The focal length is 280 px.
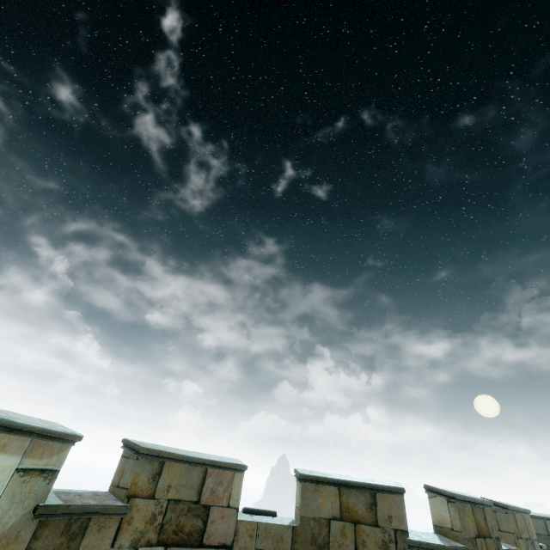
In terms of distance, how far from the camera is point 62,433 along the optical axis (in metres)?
3.73

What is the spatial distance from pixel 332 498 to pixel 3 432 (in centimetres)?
602

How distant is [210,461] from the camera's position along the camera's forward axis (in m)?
5.62

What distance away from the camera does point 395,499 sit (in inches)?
228

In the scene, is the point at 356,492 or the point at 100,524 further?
the point at 356,492

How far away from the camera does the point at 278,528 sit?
5598mm

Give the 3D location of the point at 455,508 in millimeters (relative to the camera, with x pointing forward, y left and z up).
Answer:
(5867, -3860, -4978)

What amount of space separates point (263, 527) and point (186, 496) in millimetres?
1753

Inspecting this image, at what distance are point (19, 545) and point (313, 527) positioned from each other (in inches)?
195

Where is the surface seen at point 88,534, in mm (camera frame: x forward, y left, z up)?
(3979, 2704, -3749)

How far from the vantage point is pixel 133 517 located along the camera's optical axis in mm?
4508

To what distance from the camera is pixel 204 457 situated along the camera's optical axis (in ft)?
18.6

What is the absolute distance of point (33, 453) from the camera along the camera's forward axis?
3439mm

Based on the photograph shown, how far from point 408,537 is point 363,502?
920 millimetres

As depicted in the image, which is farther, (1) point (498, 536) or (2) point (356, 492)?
(1) point (498, 536)

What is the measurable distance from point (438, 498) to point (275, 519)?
367 cm

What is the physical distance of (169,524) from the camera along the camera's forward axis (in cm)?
487

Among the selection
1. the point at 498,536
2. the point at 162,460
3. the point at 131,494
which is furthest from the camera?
the point at 498,536

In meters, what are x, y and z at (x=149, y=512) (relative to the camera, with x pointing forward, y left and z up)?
(4.70, 2.14, -4.06)

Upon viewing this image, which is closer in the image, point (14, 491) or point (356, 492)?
point (14, 491)

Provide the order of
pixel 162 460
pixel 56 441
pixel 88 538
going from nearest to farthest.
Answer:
pixel 56 441
pixel 88 538
pixel 162 460

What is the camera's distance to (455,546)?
17.4 feet

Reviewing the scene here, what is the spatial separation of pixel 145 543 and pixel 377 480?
4850 mm
